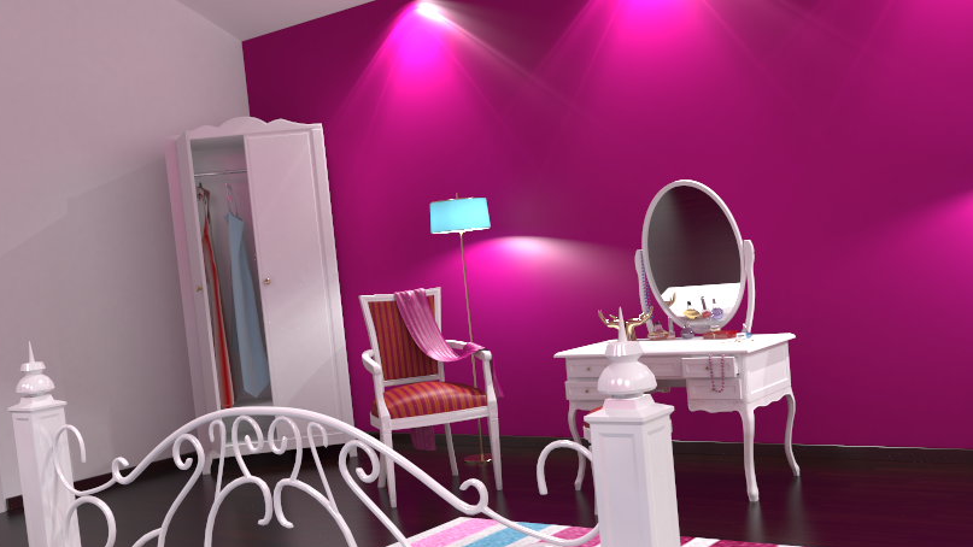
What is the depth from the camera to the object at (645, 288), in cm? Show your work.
Opposite edges: (636, 251), (651, 317)
True size parallel to the image plane ≈ 30.3 cm
Size in pixels = √((651 − 636)² + (317 − 251)²) = 68 px
Focal length ≈ 1070 px
Distance from the camera = focal length × true size / size in pixels = 1070 × 30.3 / 68 = 476.8 cm
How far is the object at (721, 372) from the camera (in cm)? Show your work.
Opposite edges: (721, 355), (721, 393)
True size parallel to the image plane ≈ 14.1 cm
Size in pixels = 393 − 355 = 38 px
Distance from the camera = focal length × true size / size in pixels = 1070 × 14.1 / 38 = 397.0 cm
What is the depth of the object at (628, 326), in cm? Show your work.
Opposite edges: (598, 313), (651, 316)
True size parallel to the image plane ≈ 23.4 cm
Size in pixels = √((651 − 598)² + (316 − 313)²) = 53 px
Distance from the camera = focal length × true size / size in pixels = 1070 × 23.4 / 53 = 472.4 cm
